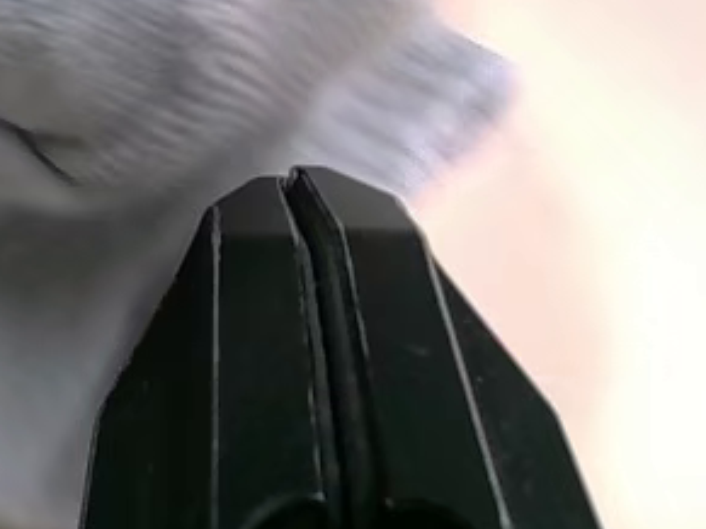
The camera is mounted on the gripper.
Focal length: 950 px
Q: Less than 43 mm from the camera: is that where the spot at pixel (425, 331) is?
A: No
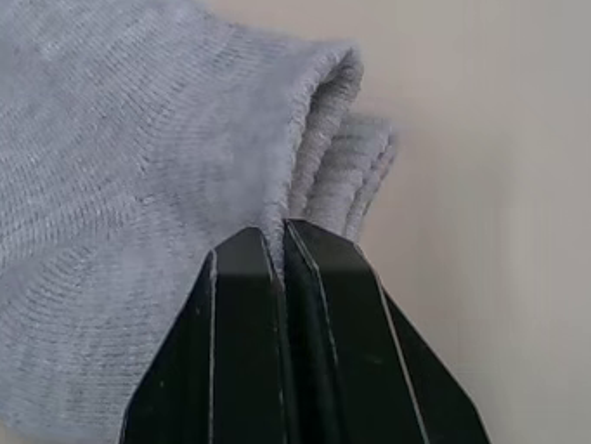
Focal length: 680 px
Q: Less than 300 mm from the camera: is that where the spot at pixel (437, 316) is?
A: Yes
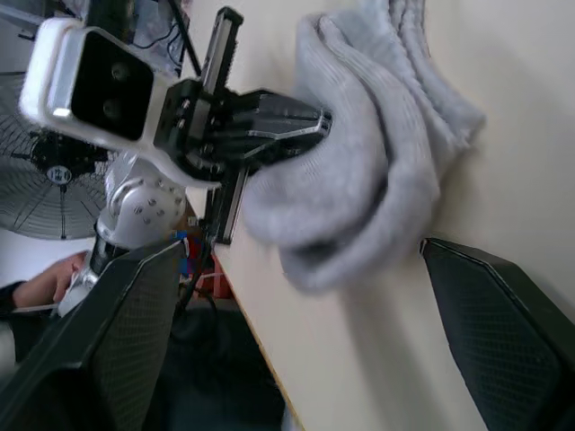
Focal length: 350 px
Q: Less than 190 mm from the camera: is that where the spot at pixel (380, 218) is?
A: Yes
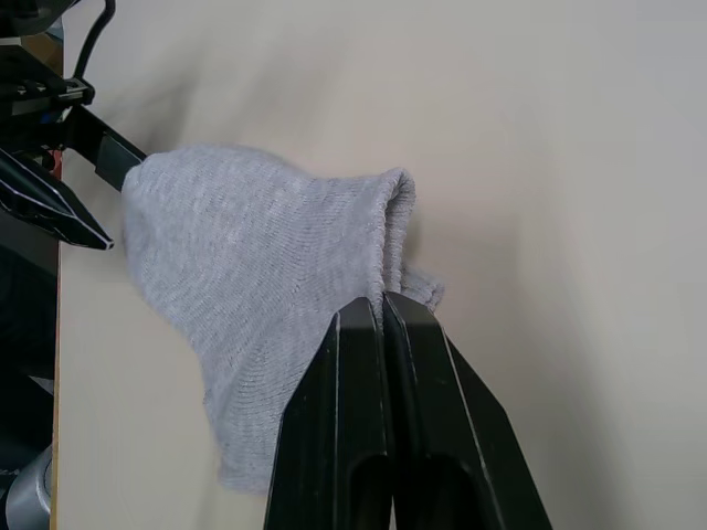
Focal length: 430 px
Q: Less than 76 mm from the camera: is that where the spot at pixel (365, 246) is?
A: No
